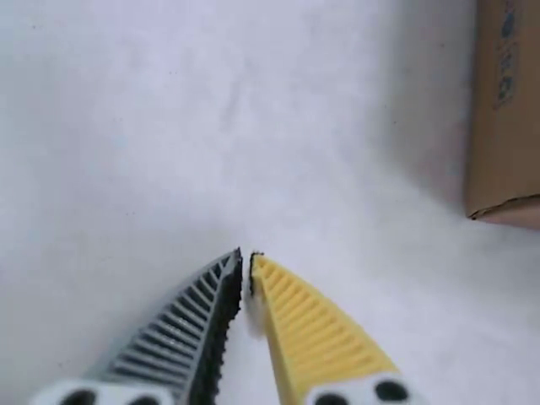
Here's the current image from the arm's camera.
Prompt: What's the distance to the cardboard box at pixel x=506, y=110 from the camera position? Use m. Digits only.
Response: 0.127

Prompt: How far away does the spot at pixel x=348, y=299 sit from the point where this was shot? Use m. Digits only.
Response: 0.141

Prompt: Estimate the camera's range to the spot at pixel x=494, y=122. Use m. Digits only.
Response: 0.135

Prompt: How far into the scene is the spot at pixel x=251, y=143, counting from the camera? Use m. Digits only.
Response: 0.152

